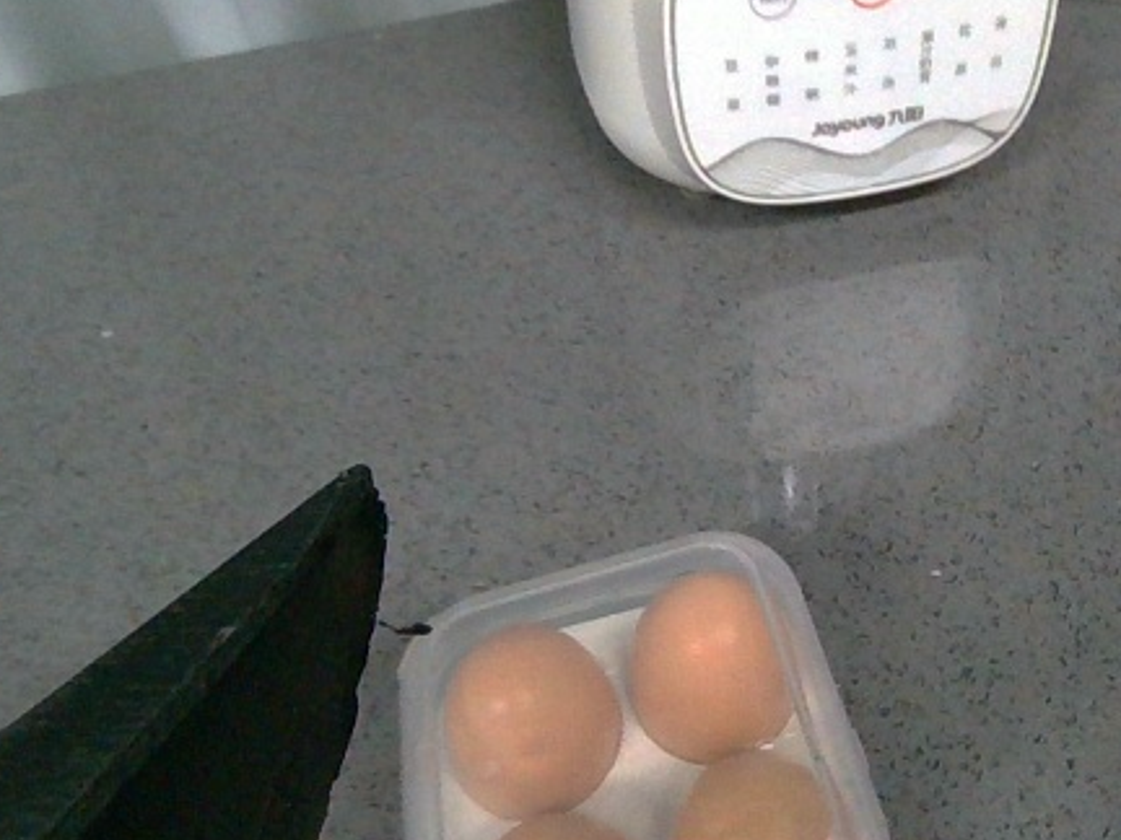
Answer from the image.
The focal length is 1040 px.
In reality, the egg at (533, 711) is 4.0cm wide.
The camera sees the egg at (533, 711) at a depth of 23.1cm.
